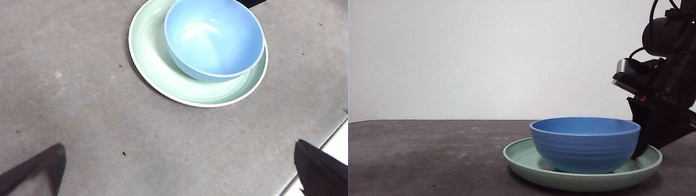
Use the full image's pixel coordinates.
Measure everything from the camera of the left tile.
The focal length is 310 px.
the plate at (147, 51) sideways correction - left: 1.9 inches
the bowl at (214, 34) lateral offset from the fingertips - right: 1.9 inches
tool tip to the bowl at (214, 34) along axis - 14.2 inches
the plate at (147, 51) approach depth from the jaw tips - 12.5 inches
